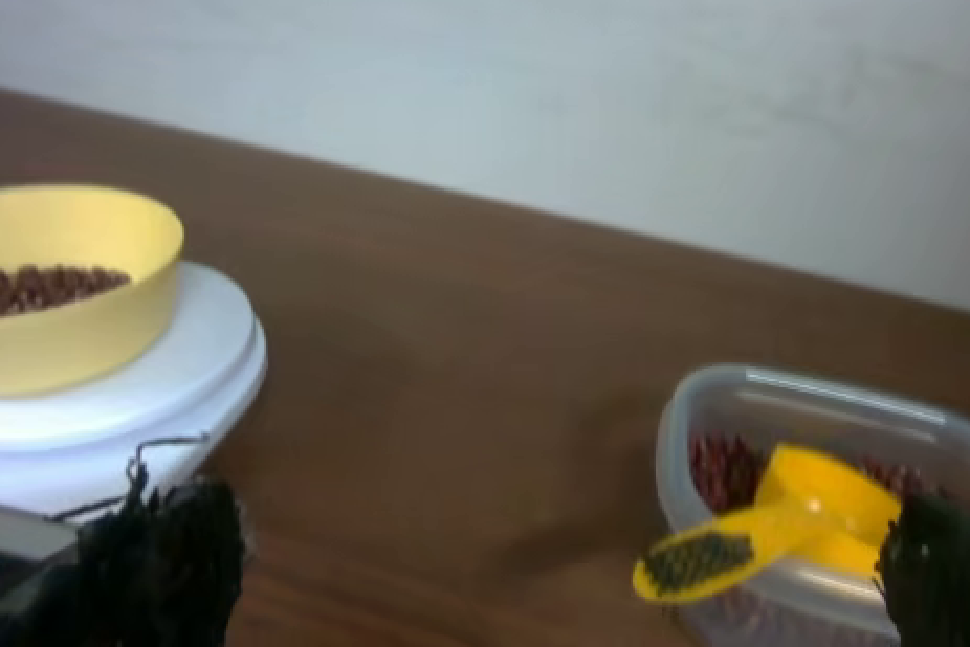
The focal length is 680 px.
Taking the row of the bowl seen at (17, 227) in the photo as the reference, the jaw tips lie below it.
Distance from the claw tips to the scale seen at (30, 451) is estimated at 28 centimetres.
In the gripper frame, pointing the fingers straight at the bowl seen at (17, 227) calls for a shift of 27 centimetres left and 5 centimetres down.
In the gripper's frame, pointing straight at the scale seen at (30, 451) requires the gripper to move down.
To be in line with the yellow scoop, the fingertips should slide 9 centimetres right.
